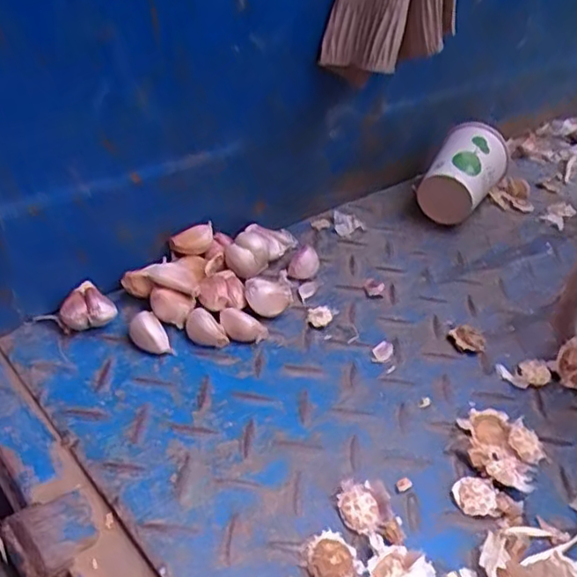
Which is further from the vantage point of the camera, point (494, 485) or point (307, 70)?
point (307, 70)

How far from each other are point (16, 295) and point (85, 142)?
0.359ft

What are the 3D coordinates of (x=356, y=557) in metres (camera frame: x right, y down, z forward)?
(0.034, 0.134, 0.311)

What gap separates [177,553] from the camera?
303 millimetres

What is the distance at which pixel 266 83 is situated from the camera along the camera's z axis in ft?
1.471

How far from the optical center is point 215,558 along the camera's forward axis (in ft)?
0.999

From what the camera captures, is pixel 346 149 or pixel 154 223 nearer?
pixel 154 223

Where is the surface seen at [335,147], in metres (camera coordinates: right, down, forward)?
(0.040, -0.119, 0.524)

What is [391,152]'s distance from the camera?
0.578 m

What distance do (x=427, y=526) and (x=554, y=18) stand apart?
0.568m

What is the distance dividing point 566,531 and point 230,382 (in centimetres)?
21.0

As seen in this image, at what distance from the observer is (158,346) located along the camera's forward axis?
0.403 meters

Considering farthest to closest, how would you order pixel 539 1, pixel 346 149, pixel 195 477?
pixel 539 1 → pixel 346 149 → pixel 195 477

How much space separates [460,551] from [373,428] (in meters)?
0.085

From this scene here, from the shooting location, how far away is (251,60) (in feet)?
1.397

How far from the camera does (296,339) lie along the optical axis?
0.437 meters

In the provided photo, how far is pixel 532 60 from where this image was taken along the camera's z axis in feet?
2.219

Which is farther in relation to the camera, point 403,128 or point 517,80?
point 517,80

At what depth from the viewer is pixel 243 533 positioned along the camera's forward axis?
0.316m

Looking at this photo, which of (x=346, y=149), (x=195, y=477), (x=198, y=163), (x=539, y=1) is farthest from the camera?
(x=539, y=1)

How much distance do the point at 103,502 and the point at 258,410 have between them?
10.4cm

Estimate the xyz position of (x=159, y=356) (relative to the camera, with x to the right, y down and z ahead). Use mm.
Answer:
(-84, 44, 404)

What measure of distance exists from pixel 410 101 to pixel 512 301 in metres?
0.195
